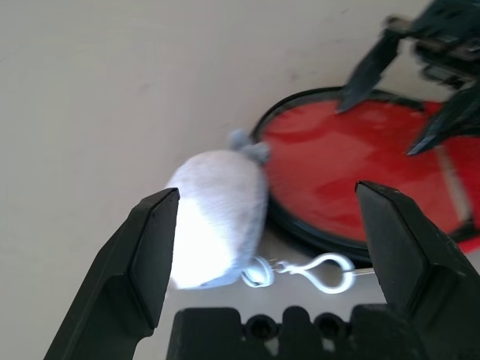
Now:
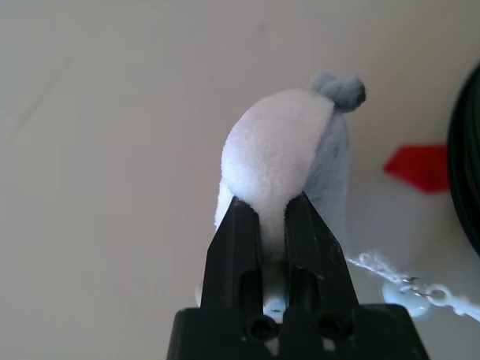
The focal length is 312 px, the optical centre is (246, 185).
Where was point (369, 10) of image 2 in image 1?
[219, 80]
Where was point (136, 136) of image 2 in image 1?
[33, 137]
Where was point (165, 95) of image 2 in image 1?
[65, 112]
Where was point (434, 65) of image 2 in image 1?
[250, 113]
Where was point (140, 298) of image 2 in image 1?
[19, 248]
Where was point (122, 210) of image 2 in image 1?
[10, 188]
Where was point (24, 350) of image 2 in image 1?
out of view
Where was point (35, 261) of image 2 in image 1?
out of view
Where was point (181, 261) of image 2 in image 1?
[63, 220]
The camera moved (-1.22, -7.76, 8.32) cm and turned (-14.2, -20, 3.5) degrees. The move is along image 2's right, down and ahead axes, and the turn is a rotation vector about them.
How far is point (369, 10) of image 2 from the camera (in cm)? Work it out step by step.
Same point in image 1: (219, 80)
Lens distortion: small
With the camera's turn undone = (219, 80) rotated by (14.2, 20, -3.5) degrees = (324, -23)
Parallax in x = 324 − 369 = -45 px
Pixels from centre = 324 − 246 = 78 px
Depth = (focal length × move right − pixels from centre × move ahead) / parallax = (312 × (-1.22) − 78 × 8.32) / (-45) = (-380.64 − 648.96) / (-45) = -1029.6 / (-45) = 22.9 cm
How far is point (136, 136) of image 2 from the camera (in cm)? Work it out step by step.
Same point in image 1: (33, 137)
Lens distortion: small
With the camera's turn undone = (33, 137) rotated by (14.2, 20, -3.5) degrees = (155, 76)
Parallax in y = 76 − 136 = -60 px
Pixels from centre = 76 − 185 = -109 px
Depth = (focal length × move down − pixels from centre × move ahead) / parallax = (312 × (-7.76) − (-109) × 8.32) / (-60) = (-2421.12 − (-906.88)) / (-60) = -1514.24 / (-60) = 25.2 cm
